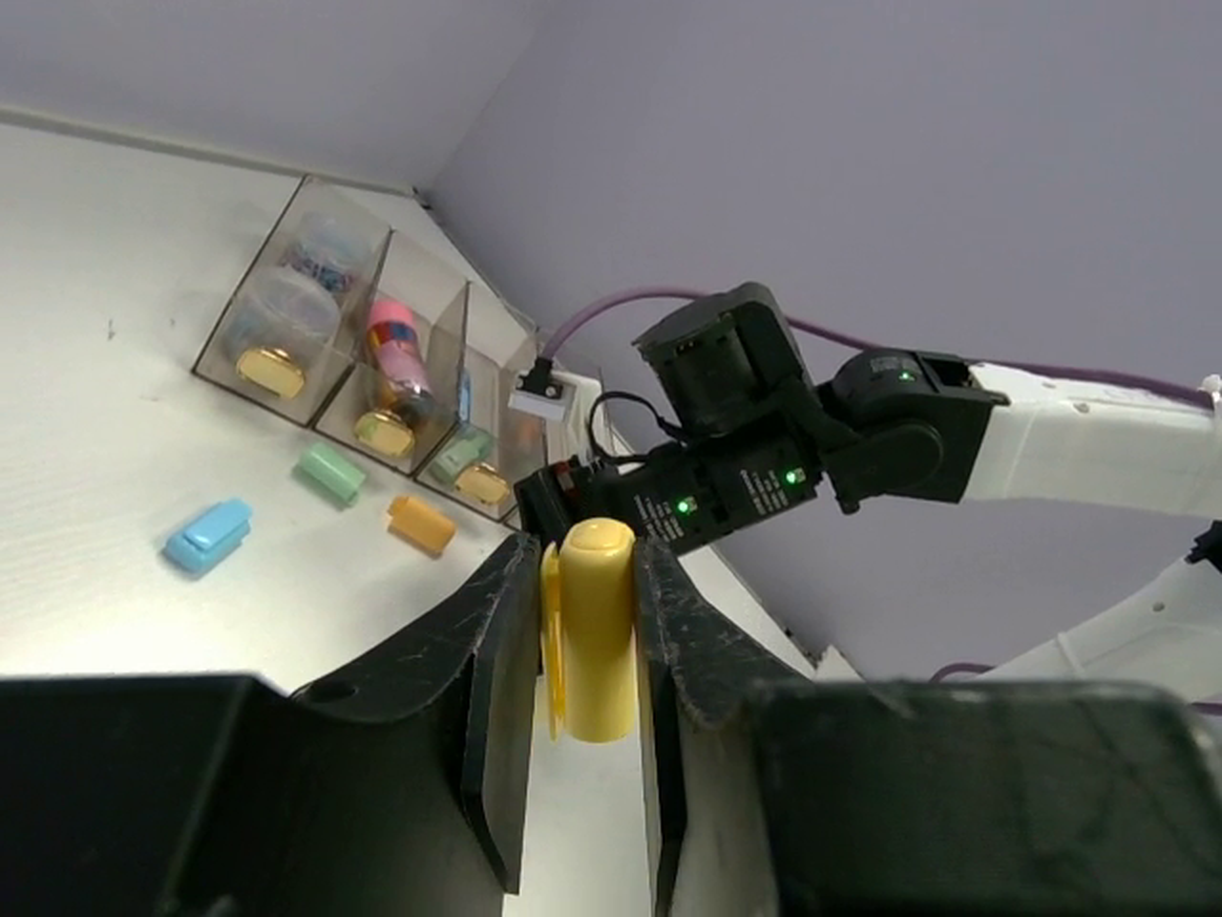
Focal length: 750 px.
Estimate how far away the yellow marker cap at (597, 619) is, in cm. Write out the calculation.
True span ≈ 4.4 cm
Edge pixels: (596, 518), (599, 742)
Apparent span = √((599 − 596)² + (742 − 518)²) = 224 px
Depth = focal length × true span ÷ apparent span = 750 × 4.4 ÷ 224 = 14.7 cm
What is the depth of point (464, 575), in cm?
50.9
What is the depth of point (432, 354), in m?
0.603
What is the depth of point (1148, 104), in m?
0.606
